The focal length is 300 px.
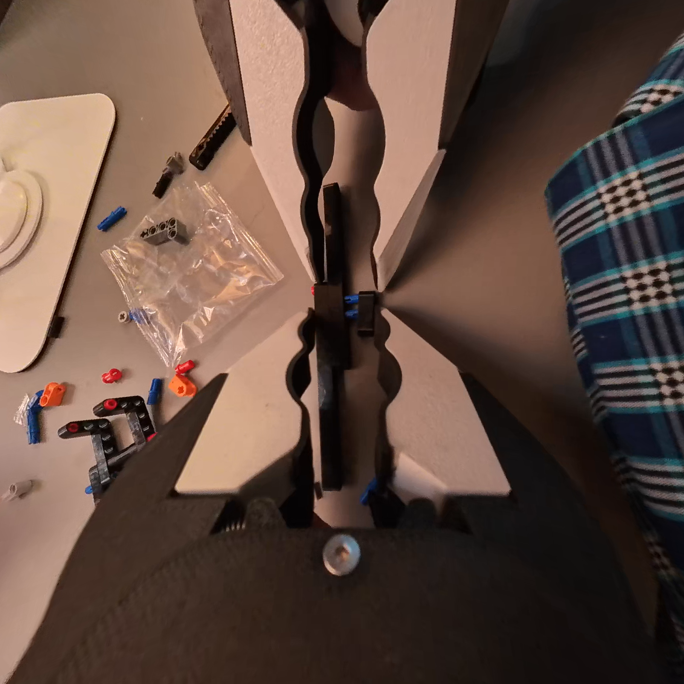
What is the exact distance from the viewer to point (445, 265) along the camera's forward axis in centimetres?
14.9

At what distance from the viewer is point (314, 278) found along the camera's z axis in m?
0.157

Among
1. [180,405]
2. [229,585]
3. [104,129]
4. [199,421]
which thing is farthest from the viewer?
[104,129]

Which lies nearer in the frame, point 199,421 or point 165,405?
point 199,421

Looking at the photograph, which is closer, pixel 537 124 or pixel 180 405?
pixel 537 124

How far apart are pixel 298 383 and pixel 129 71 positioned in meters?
0.310

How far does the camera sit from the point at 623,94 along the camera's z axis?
0.451 feet

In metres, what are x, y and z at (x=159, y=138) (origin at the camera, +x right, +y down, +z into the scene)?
(-0.132, -0.148, 0.223)

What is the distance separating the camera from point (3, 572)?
198mm

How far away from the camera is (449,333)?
14.3cm

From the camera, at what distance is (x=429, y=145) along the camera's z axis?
0.102 m

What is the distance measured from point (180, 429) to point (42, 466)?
21.2cm

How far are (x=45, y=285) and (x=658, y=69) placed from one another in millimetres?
332

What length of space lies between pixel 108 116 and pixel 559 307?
13.23 inches

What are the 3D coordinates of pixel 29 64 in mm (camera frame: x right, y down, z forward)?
(-292, -260, 289)

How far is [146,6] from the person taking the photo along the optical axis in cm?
25.2

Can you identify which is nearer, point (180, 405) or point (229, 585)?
point (229, 585)

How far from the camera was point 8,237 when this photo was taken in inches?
9.28

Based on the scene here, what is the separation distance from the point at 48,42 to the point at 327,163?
34.9 centimetres

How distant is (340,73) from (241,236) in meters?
0.098

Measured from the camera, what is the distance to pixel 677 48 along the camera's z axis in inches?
2.63

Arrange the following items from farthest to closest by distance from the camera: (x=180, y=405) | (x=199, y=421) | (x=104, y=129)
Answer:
1. (x=104, y=129)
2. (x=180, y=405)
3. (x=199, y=421)

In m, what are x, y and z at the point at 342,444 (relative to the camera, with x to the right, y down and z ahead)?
(0.000, 0.051, 0.149)
